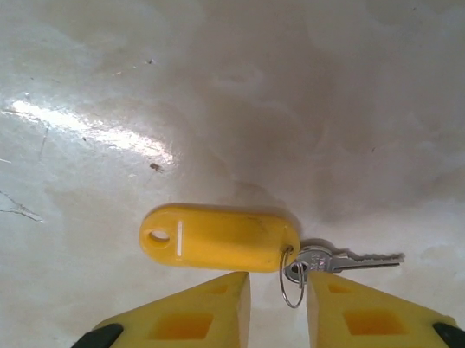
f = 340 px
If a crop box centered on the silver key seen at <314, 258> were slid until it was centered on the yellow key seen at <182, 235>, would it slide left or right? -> left
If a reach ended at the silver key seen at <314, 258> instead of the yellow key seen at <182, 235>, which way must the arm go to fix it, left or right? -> left
